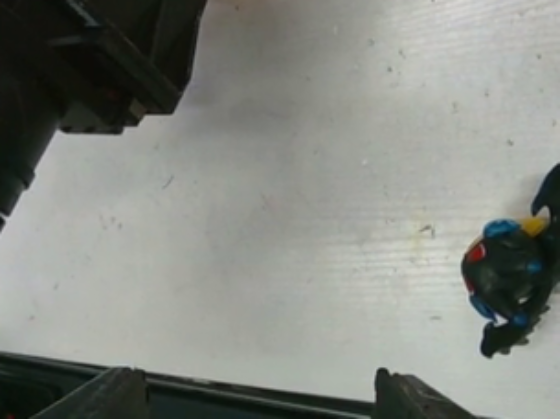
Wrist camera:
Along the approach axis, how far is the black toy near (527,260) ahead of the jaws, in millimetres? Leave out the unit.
92
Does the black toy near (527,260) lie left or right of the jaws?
right
